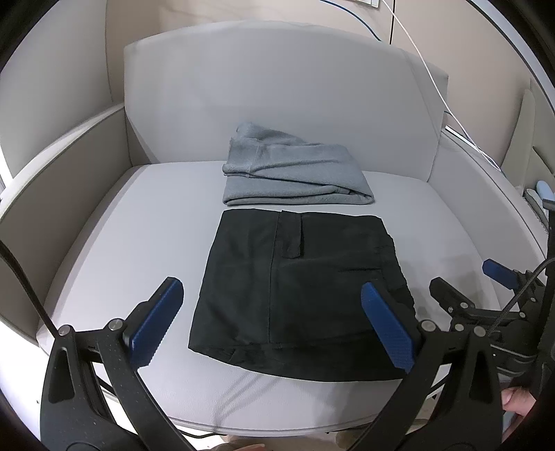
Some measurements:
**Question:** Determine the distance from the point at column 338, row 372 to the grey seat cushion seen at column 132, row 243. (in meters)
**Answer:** About 0.381 m.

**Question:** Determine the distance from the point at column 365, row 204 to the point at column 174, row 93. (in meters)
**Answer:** About 0.570 m.

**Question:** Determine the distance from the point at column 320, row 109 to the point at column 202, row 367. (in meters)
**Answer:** About 0.584 m.

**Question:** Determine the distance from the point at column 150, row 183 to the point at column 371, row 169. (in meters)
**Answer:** About 0.626 m.

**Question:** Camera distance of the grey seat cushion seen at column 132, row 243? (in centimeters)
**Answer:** About 32.4 cm.

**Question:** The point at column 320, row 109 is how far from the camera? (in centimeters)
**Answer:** About 48.5 cm.

